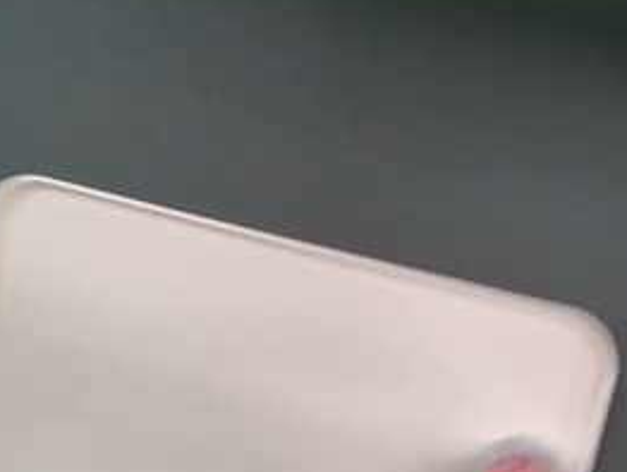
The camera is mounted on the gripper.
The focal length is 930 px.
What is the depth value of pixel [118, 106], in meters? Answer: 0.559
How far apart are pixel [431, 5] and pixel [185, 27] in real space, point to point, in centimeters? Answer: 14.2
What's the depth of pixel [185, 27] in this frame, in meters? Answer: 0.549
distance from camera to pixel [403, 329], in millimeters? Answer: 535
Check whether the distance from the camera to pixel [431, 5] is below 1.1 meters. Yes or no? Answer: yes
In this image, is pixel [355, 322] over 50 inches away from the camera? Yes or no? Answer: no
